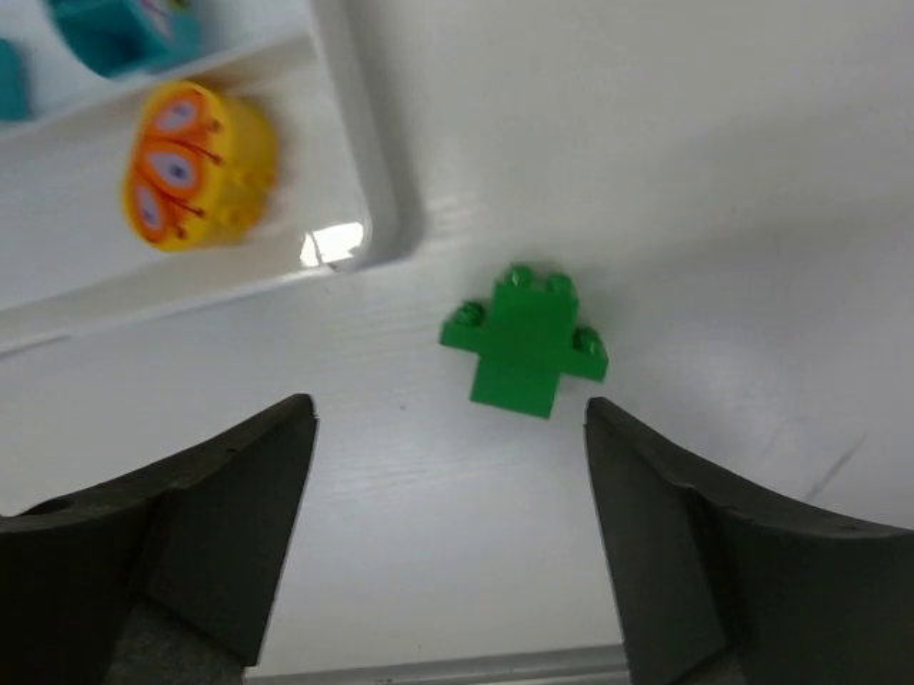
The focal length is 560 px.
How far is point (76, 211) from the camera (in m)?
0.250
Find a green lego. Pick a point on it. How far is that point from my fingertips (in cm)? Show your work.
Where the fingertips would meet: pixel (447, 410), depth ≈ 14.9 cm
Green lego: pixel (529, 341), depth ≈ 20.7 cm
Forward = object depth − fingertip depth = 20.7 − 14.9 = 5.8 cm
Right of the fingertips ≈ 2.8 cm
Down from the fingertips ≈ -1.8 cm
Straight-line distance = √(forward² + right² + down²) = √(5.8² + 2.8² + (-1.8)²) = 6.7 cm
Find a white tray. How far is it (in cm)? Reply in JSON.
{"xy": [77, 274], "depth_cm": 25.8}
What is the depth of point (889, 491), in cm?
23.2
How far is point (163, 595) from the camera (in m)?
0.079
